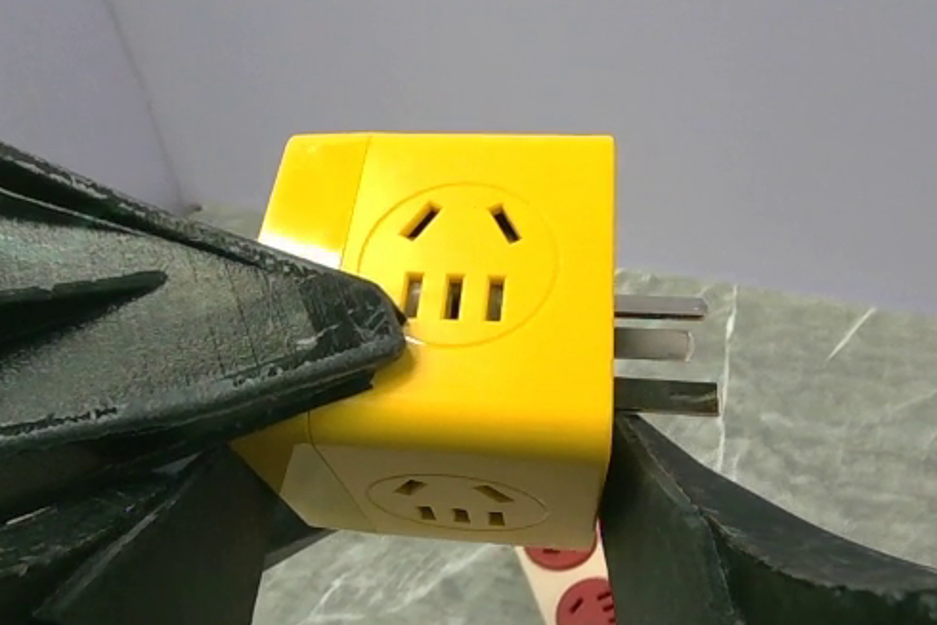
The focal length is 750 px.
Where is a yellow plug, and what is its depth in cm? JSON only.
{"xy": [477, 442], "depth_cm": 10.7}
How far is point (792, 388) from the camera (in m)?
0.467
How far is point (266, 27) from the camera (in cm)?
63.4
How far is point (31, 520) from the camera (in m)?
0.088
